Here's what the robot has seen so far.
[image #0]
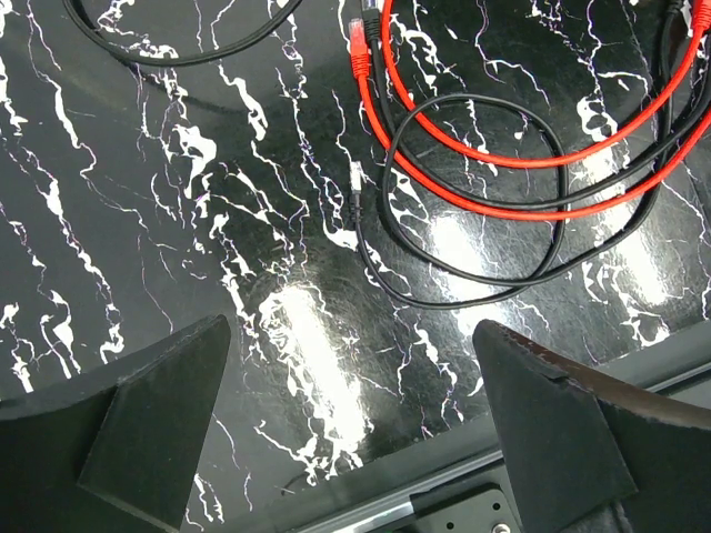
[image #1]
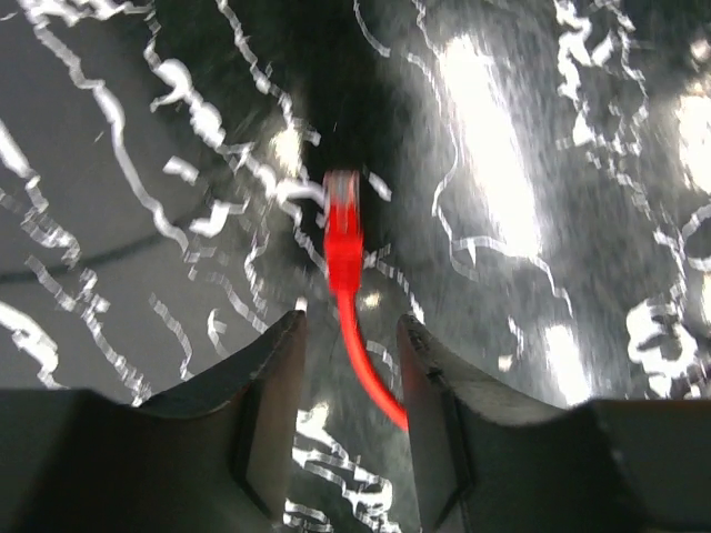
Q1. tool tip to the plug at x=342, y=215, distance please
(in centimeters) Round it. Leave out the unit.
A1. 4

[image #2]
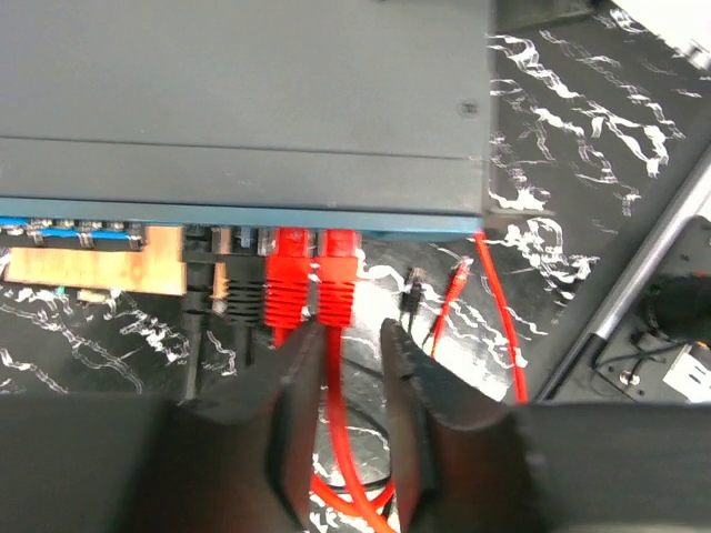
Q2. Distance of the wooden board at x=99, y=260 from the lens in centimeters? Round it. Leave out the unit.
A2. 40

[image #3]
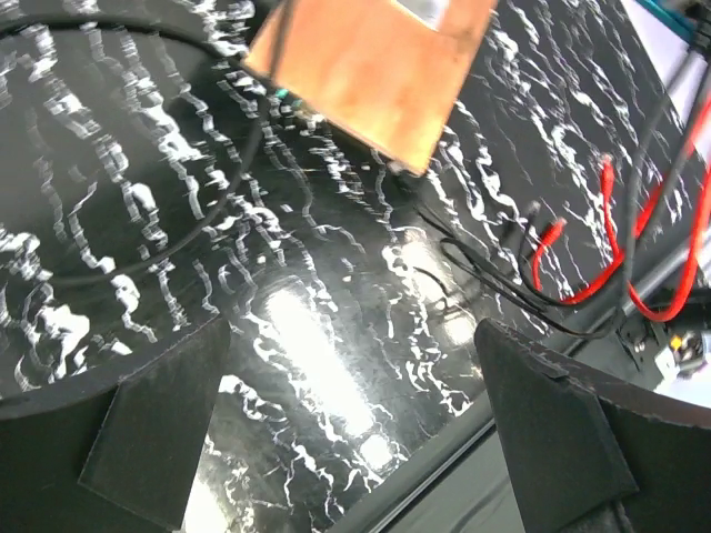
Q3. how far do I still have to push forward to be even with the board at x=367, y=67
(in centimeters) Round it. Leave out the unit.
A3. 40

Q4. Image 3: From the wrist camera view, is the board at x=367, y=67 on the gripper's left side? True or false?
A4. False

